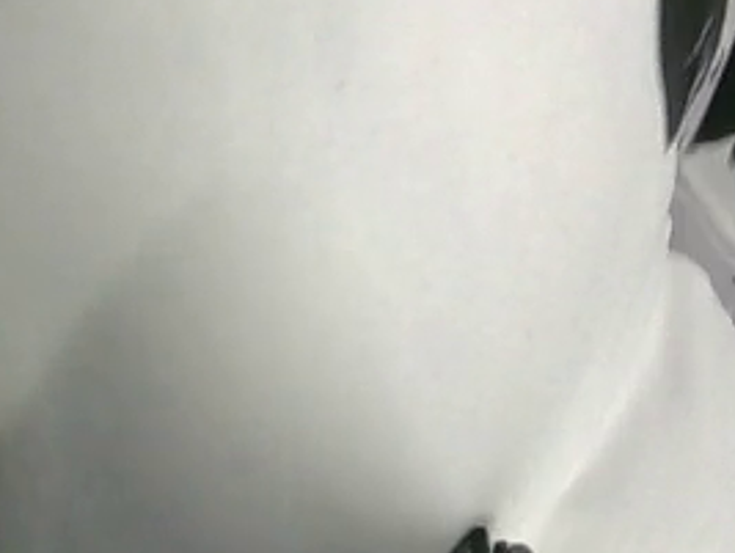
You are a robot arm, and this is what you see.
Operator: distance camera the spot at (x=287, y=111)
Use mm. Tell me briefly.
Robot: Relative to the camera, the spot at (x=287, y=111) sits at a depth of 100mm.
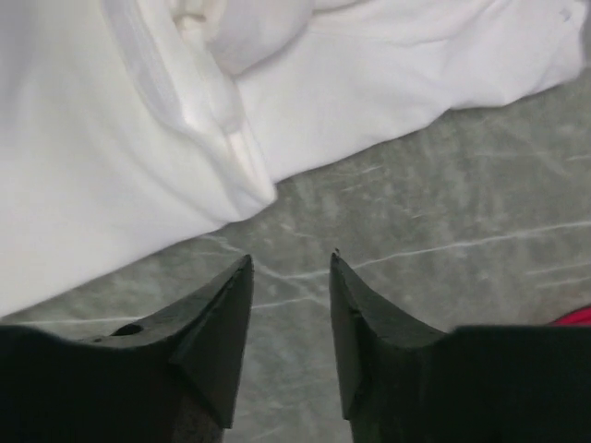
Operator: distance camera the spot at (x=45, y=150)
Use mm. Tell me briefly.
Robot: Relative to the camera, the spot at (x=45, y=150) sits at a depth of 205mm.
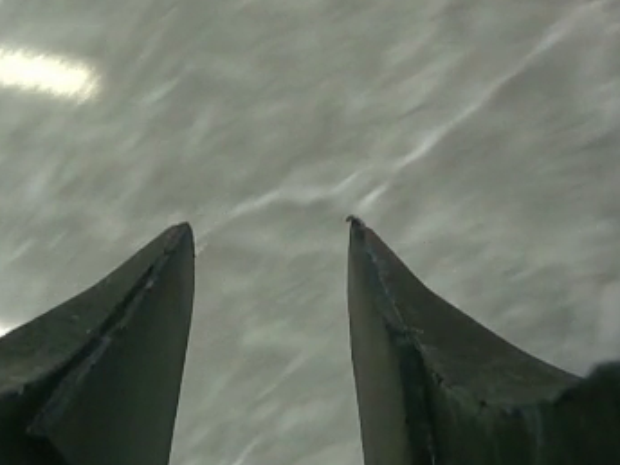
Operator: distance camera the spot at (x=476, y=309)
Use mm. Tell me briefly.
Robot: Relative to the camera, the spot at (x=476, y=309) sits at a depth of 380mm.
